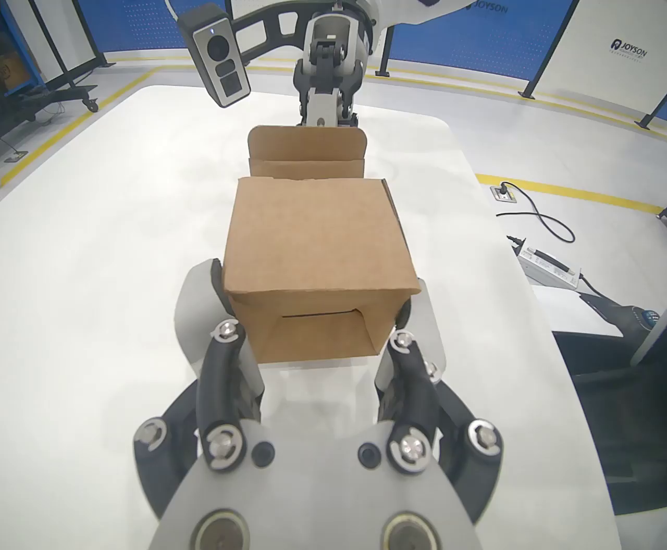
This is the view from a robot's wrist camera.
I need to know if the carton at (x=312, y=239) is closer than 20 cm to the camera.
A) Yes
B) No
Answer: A
Is point (x=306, y=121) at less than 7 cm from the camera?
A) Yes
B) No
Answer: B
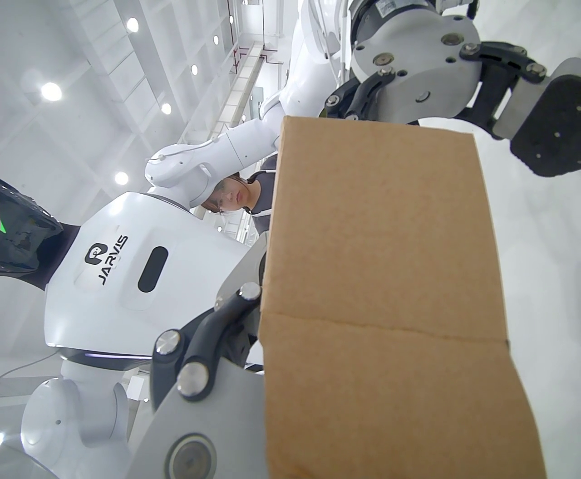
I need to know if the carton at (x=386, y=272) is closer than 4 cm to the camera.
A) No
B) Yes
Answer: A
Is point (x=335, y=124) at less than 20 cm from the camera?
A) Yes
B) No
Answer: A
